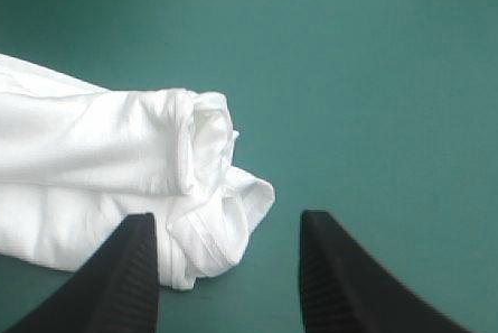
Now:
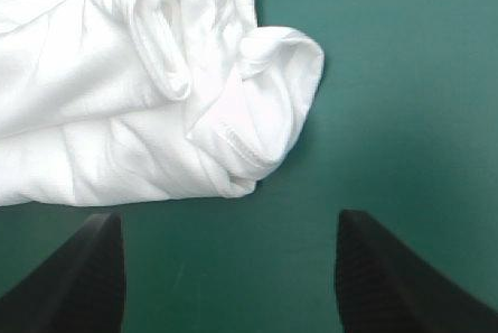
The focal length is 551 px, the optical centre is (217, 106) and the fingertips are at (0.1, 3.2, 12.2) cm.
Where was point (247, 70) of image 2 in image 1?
[224, 192]
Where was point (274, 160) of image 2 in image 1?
[235, 263]
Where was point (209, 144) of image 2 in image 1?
[185, 237]
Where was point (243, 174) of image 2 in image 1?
[203, 268]
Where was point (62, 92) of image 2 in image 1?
[78, 160]
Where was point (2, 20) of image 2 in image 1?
[17, 85]
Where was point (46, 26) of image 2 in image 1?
[84, 105]
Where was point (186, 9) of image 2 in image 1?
[205, 134]
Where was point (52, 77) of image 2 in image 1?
[79, 146]
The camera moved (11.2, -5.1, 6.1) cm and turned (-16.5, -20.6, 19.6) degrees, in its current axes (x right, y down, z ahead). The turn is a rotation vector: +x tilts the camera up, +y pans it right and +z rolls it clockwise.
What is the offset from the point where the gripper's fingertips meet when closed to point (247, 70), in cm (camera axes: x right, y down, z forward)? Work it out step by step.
Match in image 1: (224, 192)
Lens distortion: small
Without the rotation = (224, 192) rotated by (16.5, 20.6, -19.6) degrees = (432, -10)
Shift in x = 432 - 247 = 185 px
Pixels from centre = 432 - 217 = 215 px
Depth = (focal length × move right - pixels from centre × move ahead) / shift = (551 × 11.2 - 215 × 6.1) / 185 = (6171.2 - 1311.5) / 185 = 4859.7 / 185 = 26.3 cm
Right of the camera = (x - centre x) × depth / focal length = (247 - 217) × 26.3 / 551 = 1.4 cm
Down from the camera = (y - centre y) × depth / focal length = (70 - 106) × 26.3 / 551 = -1.7 cm
From the fingertips = (right, down, depth) - fingertips = (1.4, -1.7, 26.3) - (0.1, 3.2, 12.2) = (1.3, -4.9, 14.1) cm
Would the fingertips close on that exact spot? no
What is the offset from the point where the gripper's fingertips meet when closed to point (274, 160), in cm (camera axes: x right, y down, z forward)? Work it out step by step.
Match in image 1: (235, 263)
Lens distortion: small
Without the rotation = (235, 263) rotated by (16.5, 20.6, -19.6) degrees = (466, 57)
Shift in x = 466 - 274 = 192 px
Pixels from centre = 466 - 217 = 249 px
Depth = (focal length × move right - pixels from centre × move ahead) / shift = (551 × 11.2 - 249 × 6.1) / 192 = (6171.2 - 1518.9) / 192 = 4652.3 / 192 = 24.2 cm
Right of the camera = (x - centre x) × depth / focal length = (274 - 217) × 24.2 / 551 = 2.5 cm
Down from the camera = (y - centre y) × depth / focal length = (160 - 106) × 24.2 / 551 = 2.4 cm
From the fingertips = (right, down, depth) - fingertips = (2.5, 2.4, 24.2) - (0.1, 3.2, 12.2) = (2.4, -0.8, 12.0) cm
Would the fingertips close on that exact spot? no
